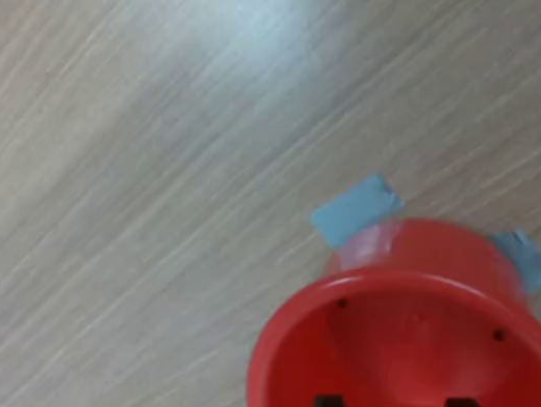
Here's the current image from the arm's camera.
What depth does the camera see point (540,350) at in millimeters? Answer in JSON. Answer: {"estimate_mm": 165}
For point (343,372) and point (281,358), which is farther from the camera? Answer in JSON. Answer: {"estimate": "point (343,372)"}
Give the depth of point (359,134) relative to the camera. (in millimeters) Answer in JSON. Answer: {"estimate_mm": 235}
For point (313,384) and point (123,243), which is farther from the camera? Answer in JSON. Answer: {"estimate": "point (123,243)"}
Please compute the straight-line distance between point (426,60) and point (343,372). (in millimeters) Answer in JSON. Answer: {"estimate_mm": 122}
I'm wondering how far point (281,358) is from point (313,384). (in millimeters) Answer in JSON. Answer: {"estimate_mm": 35}
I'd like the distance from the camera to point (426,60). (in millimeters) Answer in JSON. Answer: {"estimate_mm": 221}
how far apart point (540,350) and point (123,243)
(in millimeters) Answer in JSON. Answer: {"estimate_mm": 177}
